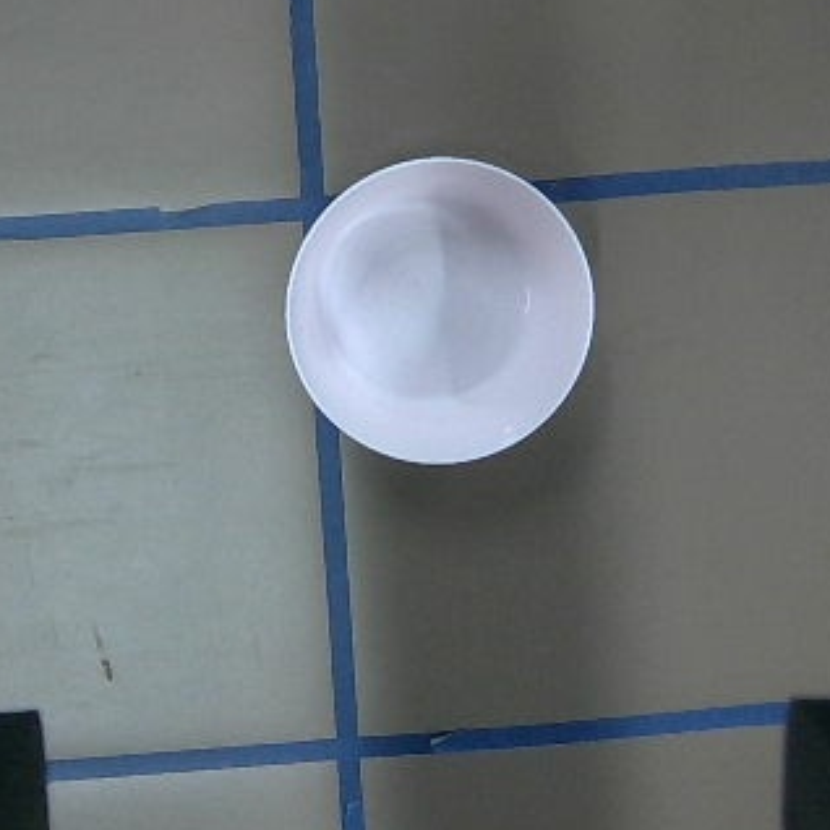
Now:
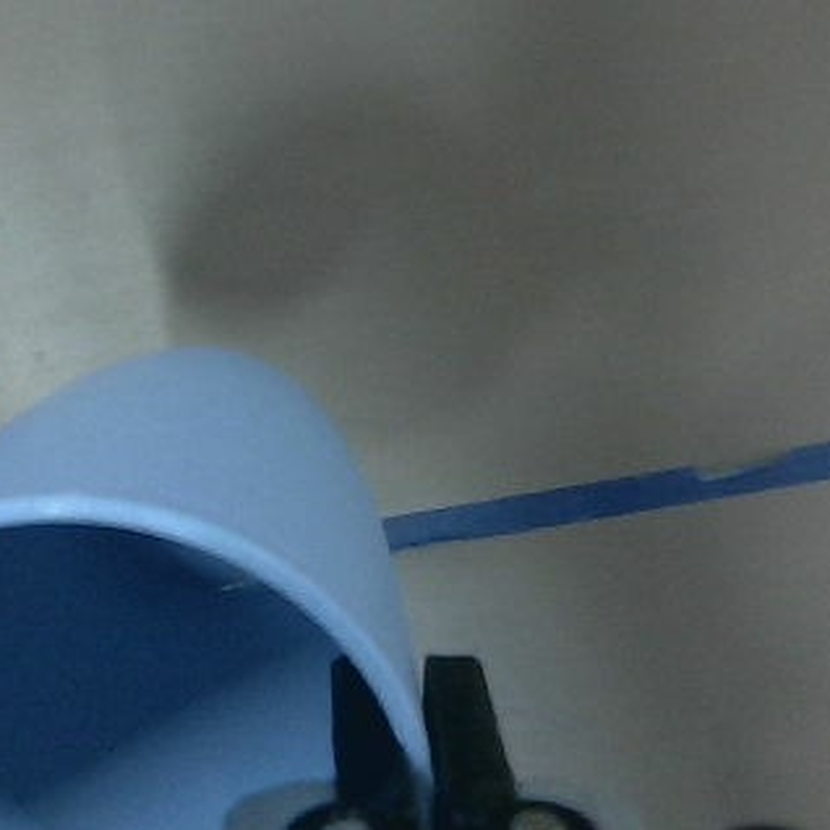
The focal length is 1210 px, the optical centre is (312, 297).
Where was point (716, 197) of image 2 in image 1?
[177, 44]
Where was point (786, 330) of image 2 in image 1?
[215, 129]
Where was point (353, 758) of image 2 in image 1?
on the gripper
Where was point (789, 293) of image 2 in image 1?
[217, 107]
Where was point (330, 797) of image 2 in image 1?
on the gripper
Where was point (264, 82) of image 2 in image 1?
out of view
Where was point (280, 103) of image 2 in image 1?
out of view
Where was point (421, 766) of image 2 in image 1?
on the gripper
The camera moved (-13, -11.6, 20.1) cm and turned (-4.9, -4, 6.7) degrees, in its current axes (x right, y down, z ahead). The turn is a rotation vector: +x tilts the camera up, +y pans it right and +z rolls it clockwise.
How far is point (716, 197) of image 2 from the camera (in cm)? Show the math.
In image 1: (177, 44)
Lens distortion: small
With the camera's turn undone = (177, 44) rotated by (4.9, 4, -6.7) degrees = (225, -51)
Parallax in x = 225 − 716 = -491 px
Pixels from centre = 225 − 312 = -87 px
Depth = (focal length × move right − pixels from centre × move ahead) ÷ parallax = (1210 × (-13) − (-87) × 20.1) ÷ (-491) = (-15730 − (-1748.7)) ÷ (-491) = -13981.3 ÷ (-491) = 28.5 cm
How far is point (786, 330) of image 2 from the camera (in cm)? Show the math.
In image 1: (215, 129)
Lens distortion: small
With the camera's turn undone = (215, 129) rotated by (4.9, 4, -6.7) degrees = (273, 31)
Parallax in x = 273 − 786 = -513 px
Pixels from centre = 273 − 312 = -39 px
Depth = (focal length × move right − pixels from centre × move ahead) ÷ parallax = (1210 × (-13) − (-39) × 20.1) ÷ (-513) = (-15730 − (-783.9)) ÷ (-513) = -14946.1 ÷ (-513) = 29.1 cm
